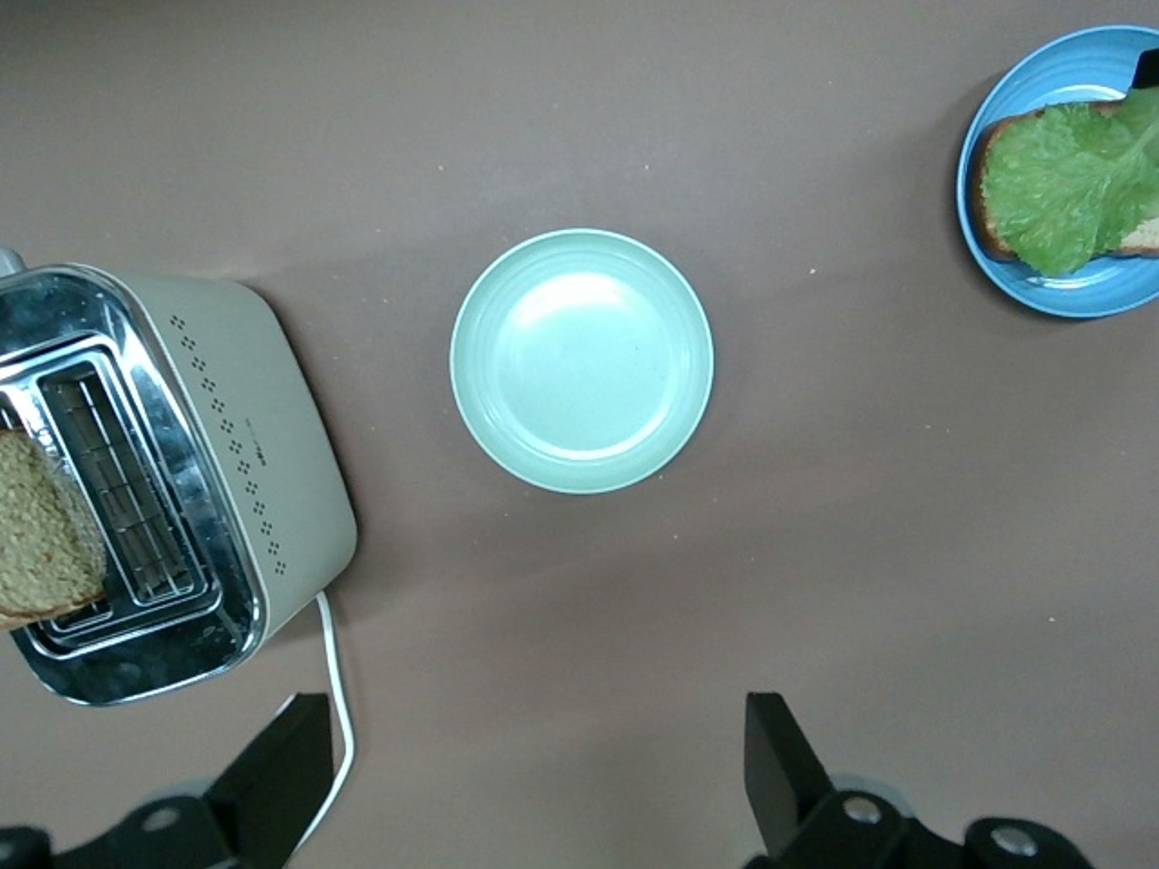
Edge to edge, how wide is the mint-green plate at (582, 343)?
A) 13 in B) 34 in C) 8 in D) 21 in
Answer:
C
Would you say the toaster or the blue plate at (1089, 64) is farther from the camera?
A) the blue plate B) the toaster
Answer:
A
